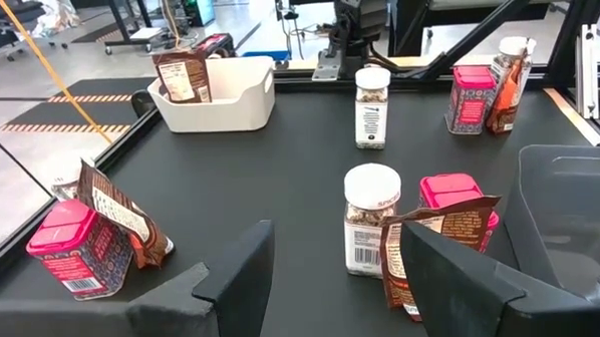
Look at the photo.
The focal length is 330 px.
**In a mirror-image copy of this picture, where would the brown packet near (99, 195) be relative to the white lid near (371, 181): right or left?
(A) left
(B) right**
B

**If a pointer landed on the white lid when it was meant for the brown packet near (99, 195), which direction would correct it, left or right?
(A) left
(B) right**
A

